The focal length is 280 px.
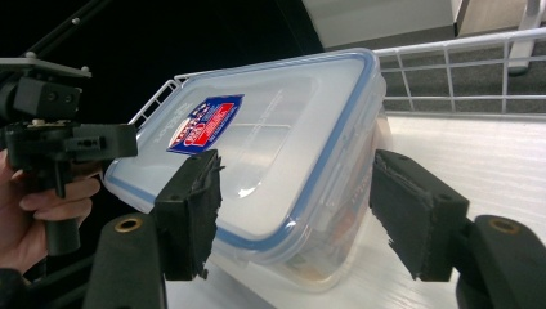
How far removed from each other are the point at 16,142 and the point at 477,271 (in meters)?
0.27

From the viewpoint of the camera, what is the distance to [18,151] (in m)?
0.20

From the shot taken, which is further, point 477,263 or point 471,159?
point 471,159

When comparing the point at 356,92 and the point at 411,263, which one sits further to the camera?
the point at 356,92

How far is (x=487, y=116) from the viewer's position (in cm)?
36.1

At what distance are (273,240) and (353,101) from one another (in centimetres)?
13.7

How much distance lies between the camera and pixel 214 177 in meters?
0.10

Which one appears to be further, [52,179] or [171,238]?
[52,179]

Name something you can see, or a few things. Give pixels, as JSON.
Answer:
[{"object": "shiny printed sticker", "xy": [206, 122]}, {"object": "container", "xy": [277, 160]}]

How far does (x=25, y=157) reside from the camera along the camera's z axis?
208 millimetres

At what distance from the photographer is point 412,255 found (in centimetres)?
8.1

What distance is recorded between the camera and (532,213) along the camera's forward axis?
0.921 feet

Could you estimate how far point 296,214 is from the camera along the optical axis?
20.8 cm

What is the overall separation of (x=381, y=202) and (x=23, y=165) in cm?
25.4

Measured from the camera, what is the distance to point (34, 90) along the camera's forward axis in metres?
0.23

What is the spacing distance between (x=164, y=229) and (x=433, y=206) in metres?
0.07

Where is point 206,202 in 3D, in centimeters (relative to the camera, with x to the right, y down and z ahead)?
(-2.1, 1.5, 8.9)

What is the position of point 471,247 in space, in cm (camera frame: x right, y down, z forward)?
(4.7, 2.2, 6.6)
